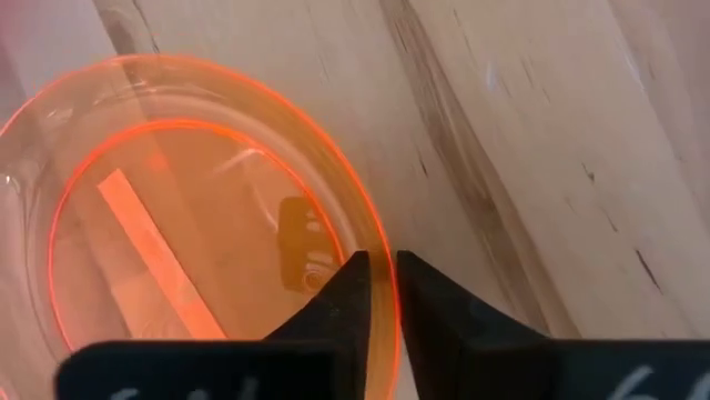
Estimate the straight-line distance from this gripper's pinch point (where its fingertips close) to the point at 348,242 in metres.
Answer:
0.014

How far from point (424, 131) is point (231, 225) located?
70mm

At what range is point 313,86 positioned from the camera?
0.112 m

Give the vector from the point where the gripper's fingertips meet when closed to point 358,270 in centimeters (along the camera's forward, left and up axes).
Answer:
(-2.0, 0.9, 0.1)

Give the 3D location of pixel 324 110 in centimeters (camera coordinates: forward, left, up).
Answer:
(11.2, 0.9, 2.8)

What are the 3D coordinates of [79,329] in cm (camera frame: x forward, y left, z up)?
(14.0, 10.7, -5.1)

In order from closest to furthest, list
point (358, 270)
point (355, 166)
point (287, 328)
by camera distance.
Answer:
point (287, 328) < point (358, 270) < point (355, 166)

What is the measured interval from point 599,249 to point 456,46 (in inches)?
2.82

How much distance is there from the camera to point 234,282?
0.407 feet

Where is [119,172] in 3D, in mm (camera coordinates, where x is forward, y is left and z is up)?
(127, 83, 10)

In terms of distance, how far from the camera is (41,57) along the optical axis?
0.423ft

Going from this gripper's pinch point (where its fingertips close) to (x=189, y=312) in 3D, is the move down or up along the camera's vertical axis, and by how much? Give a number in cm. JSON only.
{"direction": "down", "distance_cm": 2.2}

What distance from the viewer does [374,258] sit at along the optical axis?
0.371ft

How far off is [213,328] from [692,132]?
0.157 m

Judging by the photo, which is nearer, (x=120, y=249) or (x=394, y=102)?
(x=394, y=102)

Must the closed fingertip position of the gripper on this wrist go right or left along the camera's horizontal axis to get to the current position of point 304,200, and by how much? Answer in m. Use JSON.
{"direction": "left", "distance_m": 0.026}

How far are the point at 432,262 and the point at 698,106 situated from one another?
82 mm

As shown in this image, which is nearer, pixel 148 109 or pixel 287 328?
pixel 287 328

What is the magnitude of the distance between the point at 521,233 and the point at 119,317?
14.6 cm

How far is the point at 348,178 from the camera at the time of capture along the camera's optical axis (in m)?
0.112

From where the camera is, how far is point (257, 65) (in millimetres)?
114

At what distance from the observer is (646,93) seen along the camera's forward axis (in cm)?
9.5

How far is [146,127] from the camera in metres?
0.123

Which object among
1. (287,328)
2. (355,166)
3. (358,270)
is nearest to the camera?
(287,328)

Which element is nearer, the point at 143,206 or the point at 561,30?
the point at 561,30

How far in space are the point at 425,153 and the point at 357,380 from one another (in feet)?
0.222

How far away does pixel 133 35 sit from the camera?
121mm
